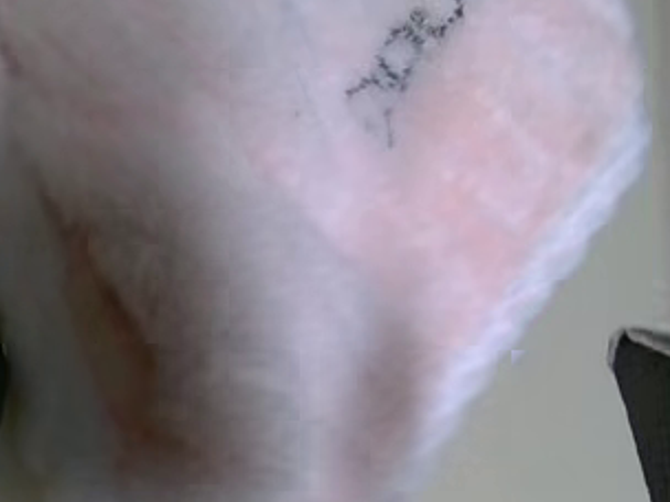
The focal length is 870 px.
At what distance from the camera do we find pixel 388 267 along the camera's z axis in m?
0.124

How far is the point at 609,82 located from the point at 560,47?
1.2 cm

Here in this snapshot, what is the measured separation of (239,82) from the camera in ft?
0.322

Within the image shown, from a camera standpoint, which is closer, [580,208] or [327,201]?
[327,201]

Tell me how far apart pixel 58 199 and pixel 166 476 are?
33mm

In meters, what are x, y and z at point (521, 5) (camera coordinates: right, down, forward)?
(0.029, -0.039, 0.146)

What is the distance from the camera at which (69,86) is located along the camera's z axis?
9.0 cm

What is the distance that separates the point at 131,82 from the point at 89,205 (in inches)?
0.54

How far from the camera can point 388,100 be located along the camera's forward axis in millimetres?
128

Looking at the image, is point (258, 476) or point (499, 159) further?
point (499, 159)

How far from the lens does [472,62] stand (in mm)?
141

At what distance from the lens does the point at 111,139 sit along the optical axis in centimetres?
9.1

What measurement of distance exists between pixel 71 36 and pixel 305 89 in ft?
0.104

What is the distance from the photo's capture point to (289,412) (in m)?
0.102

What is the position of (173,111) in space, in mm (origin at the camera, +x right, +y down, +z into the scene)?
(-17, -15, 93)

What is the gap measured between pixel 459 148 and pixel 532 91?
1.8 cm

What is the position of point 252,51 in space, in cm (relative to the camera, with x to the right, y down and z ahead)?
(-0.9, -2.3, 10.0)

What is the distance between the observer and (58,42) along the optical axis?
0.292 ft

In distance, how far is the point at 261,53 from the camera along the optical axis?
10.1cm

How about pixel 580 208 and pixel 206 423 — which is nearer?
pixel 206 423
